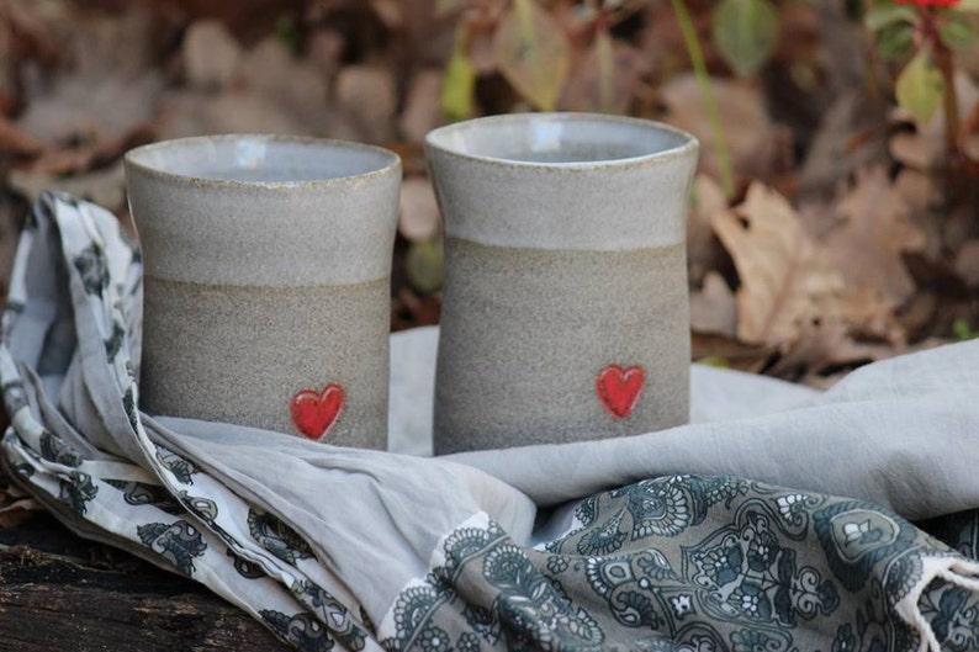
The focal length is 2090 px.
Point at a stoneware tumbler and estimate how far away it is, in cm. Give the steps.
Location: (560, 279)
Edges: (550, 441), (572, 114)
Apparent size = √((572 − 550)² + (441 − 114)²) = 328 px
Real size ≈ 10.3 cm
Distance = focal length × real size ÷ apparent size = 2090 × 10.3 ÷ 328 = 65.6 cm
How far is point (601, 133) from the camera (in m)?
0.70
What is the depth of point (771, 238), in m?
0.91
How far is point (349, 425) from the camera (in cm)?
65.1
